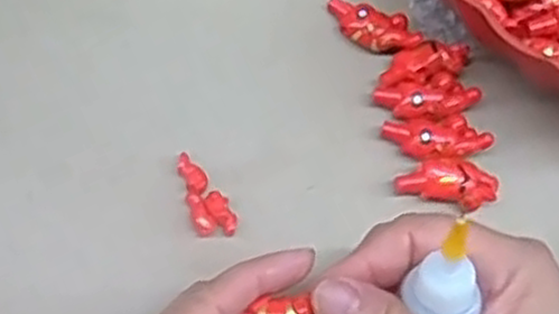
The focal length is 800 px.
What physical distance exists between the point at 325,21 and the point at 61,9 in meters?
0.119

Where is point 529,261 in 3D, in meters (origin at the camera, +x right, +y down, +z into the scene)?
(0.077, 0.033, 0.260)

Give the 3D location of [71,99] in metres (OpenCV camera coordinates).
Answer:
(-0.089, -0.025, 0.336)

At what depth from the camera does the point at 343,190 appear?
1.109ft

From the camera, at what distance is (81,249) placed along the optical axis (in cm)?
31.0

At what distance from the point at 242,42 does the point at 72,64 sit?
7.6 cm

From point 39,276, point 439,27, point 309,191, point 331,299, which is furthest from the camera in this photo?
point 439,27

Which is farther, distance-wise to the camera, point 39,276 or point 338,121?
point 338,121

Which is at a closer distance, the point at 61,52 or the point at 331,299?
the point at 331,299

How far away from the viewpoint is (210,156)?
0.339 m

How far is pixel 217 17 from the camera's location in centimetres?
36.0

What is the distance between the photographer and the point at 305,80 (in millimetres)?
356

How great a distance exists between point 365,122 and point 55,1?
14.8cm

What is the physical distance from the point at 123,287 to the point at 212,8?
13.3cm

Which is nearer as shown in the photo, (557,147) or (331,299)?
(331,299)

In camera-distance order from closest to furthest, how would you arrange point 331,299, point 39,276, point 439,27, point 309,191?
point 331,299 < point 39,276 < point 309,191 < point 439,27

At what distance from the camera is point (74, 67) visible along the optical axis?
34.2 centimetres

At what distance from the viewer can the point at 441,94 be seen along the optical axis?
0.349 meters

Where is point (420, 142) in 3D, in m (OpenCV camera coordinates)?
(0.058, -0.006, 0.341)

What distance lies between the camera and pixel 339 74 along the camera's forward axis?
0.360 m

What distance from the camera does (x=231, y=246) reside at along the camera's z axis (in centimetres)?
32.3

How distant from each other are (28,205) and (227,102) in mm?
96

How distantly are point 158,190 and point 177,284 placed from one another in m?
0.041
